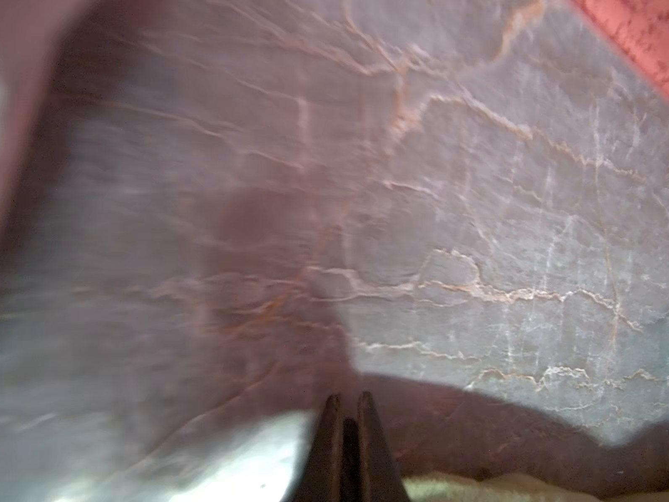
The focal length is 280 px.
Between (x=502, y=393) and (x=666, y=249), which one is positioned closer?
(x=502, y=393)

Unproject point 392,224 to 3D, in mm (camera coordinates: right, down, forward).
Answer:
(23, -10, 108)

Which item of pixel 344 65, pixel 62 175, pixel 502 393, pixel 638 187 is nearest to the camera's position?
pixel 62 175

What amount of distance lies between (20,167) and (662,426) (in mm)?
347

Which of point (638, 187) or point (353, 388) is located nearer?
point (353, 388)

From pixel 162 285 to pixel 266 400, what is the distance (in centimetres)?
4.8

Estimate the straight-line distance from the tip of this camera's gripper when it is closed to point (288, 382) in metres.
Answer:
0.022

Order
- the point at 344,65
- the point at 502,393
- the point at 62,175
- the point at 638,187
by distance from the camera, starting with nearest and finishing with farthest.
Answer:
the point at 62,175, the point at 344,65, the point at 502,393, the point at 638,187

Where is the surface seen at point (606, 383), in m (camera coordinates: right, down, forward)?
(0.161, 0.073, 0.158)

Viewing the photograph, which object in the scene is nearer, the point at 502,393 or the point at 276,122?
the point at 276,122

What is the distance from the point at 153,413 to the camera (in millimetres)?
87

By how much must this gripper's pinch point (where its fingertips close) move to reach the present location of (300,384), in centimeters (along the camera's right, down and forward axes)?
(-1.6, -0.6, 0.6)

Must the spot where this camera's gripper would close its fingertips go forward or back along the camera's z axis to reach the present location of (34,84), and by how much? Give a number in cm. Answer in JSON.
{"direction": "back", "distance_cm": 2.0}

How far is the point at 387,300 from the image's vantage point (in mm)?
109

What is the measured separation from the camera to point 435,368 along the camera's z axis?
0.118 m

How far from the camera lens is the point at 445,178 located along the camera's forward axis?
0.115 meters

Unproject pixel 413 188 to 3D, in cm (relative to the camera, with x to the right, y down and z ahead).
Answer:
(3.2, -2.3, 11.0)

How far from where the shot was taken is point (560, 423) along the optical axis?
14.6cm

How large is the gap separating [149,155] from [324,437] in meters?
0.087

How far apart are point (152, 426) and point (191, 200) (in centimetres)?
6.4

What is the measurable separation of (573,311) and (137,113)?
0.674 feet

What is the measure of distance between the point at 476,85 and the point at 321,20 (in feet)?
0.227

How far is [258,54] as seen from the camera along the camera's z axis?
0.296 ft

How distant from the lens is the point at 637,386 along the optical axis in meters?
0.168

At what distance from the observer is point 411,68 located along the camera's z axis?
0.107 metres

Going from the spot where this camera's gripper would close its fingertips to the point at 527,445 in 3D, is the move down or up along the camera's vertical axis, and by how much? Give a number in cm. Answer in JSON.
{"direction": "down", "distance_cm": 4.2}

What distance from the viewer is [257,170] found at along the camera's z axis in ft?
0.303
